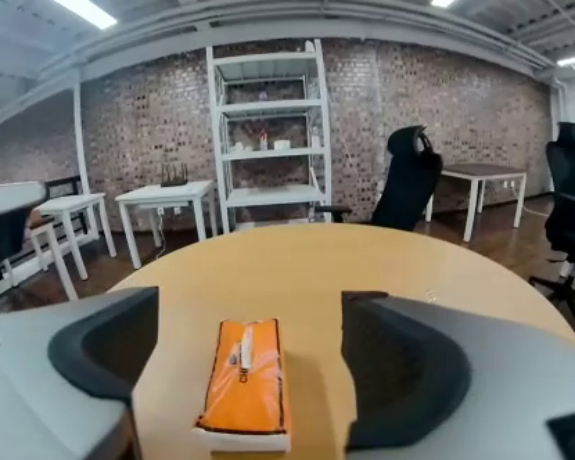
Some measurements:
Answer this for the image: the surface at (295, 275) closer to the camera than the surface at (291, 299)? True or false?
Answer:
false
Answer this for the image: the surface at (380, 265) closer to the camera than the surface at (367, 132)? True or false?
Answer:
true
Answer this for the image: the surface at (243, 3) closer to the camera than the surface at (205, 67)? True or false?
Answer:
true
